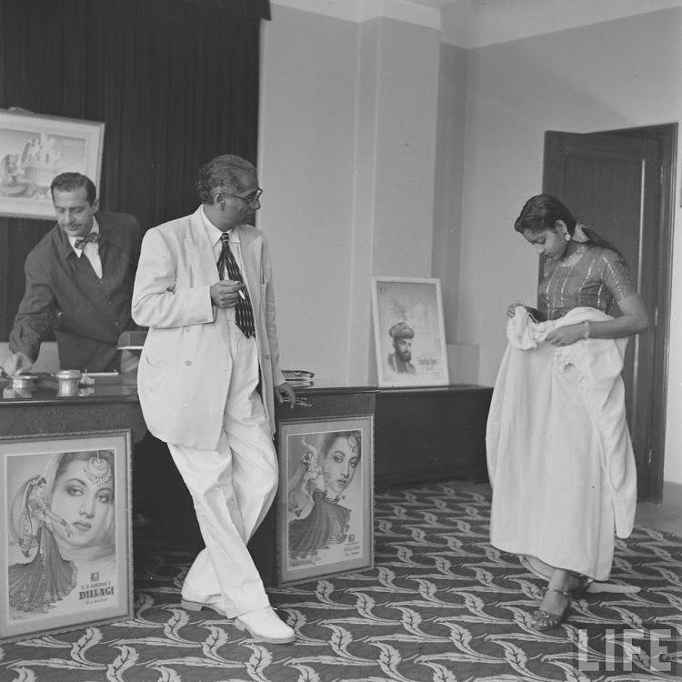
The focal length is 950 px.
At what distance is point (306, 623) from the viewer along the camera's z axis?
3.88m

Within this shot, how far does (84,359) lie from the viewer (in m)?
5.61

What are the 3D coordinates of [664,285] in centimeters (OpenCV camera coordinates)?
(226, -38, 667)

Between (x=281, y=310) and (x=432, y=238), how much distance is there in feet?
4.62

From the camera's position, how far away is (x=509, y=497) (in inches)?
169

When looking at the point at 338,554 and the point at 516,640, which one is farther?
the point at 338,554

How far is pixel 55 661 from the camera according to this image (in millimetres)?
3402

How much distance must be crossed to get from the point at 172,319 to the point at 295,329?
3451mm

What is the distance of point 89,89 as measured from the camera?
601 centimetres

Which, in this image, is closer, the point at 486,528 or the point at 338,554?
the point at 338,554

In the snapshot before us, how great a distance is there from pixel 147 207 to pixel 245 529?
304 centimetres

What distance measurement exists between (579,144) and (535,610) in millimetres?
3648

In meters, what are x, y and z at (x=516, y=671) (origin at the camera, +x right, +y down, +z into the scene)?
(0.63, 1.19, 3.43)

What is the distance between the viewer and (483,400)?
7.30 metres

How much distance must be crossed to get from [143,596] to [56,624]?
539mm

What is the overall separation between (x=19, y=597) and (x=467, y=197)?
5.38 meters

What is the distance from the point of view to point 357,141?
7.28 meters

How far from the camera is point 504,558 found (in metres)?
5.03

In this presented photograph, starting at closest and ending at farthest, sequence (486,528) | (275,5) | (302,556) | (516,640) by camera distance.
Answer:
(516,640), (302,556), (486,528), (275,5)

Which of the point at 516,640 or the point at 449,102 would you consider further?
the point at 449,102

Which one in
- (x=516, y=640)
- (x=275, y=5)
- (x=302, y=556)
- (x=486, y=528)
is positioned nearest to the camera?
(x=516, y=640)

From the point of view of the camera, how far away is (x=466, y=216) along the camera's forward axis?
7.97 meters

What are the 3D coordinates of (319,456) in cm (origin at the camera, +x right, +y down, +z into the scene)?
(-10, 54, 450)
